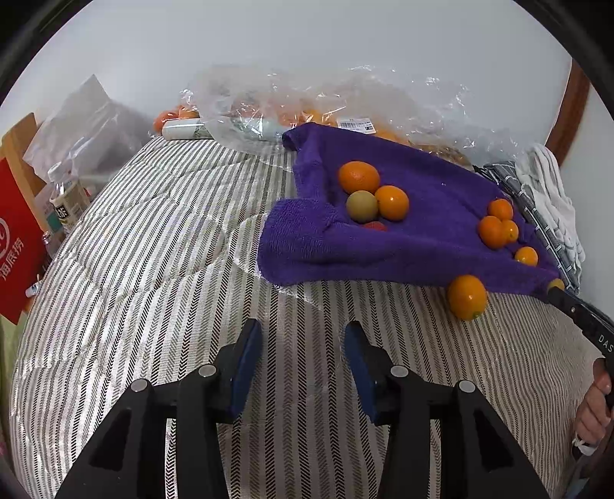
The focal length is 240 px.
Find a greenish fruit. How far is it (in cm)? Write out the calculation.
Location: (362, 206)
Opposite edges: (345, 206), (378, 206)
Apparent size = 378 - 345 = 33 px
True size ≈ 2.6 cm
Depth = focal length · true size / apparent size = 240 · 2.6 / 33 = 18.9 cm
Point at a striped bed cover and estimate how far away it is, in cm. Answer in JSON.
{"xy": [154, 250], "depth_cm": 14.8}
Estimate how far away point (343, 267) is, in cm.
14.5
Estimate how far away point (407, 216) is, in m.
0.212
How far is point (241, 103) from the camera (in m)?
0.259
